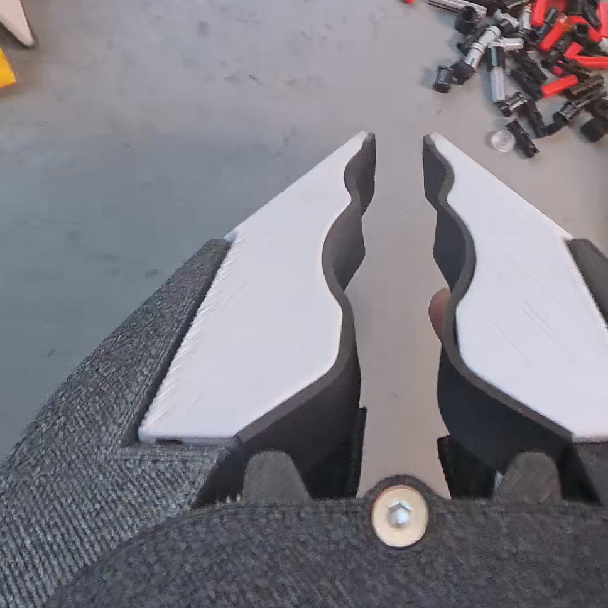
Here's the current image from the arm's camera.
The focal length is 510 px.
Can you measure the surface at [194, 300] to the surface at [216, 85]? (Unit: centimeters) Answer: 11.9 cm
I'd like the distance from the camera to the surface at [216, 85]. (Unit: centimeters) Answer: 17.8 cm
Where along the depth axis is the surface at [110, 12], counting from the camera? (Unit: centimeters) Answer: 17.8 cm
Is the surface at [533, 555] less than 3 cm out from the lens? Reply YES or NO. Answer: NO
What's the distance from my viewpoint to the surface at [581, 466]? (Unit: centimeters) Answer: 6.1 cm
I need to know: is the surface at [194, 300] nearer the camera than the surface at [551, 31] is? Reply YES or NO. Answer: YES
